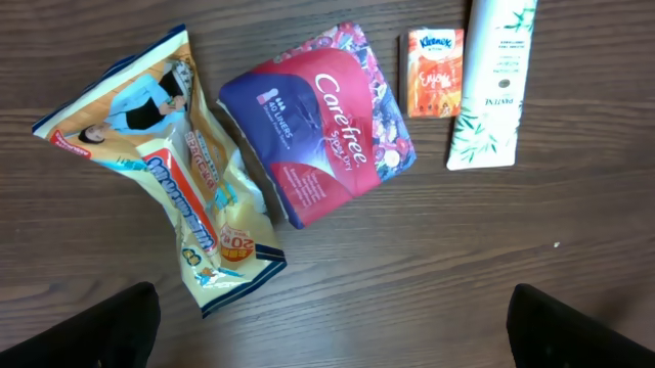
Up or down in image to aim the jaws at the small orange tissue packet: up
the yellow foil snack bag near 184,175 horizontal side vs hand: left
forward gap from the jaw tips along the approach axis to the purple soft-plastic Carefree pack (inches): 7.0
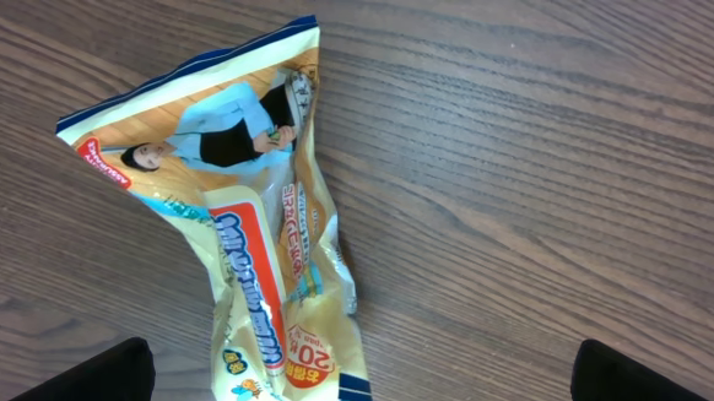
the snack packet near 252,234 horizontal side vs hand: left
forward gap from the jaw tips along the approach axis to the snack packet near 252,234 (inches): 3.2
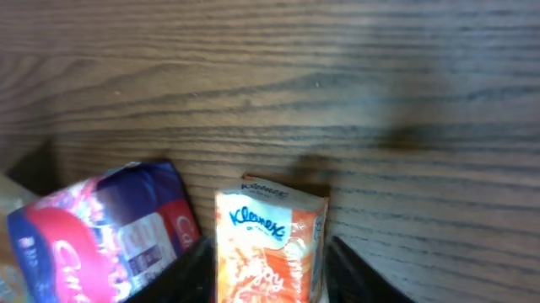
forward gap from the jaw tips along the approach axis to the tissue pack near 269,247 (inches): 0.9
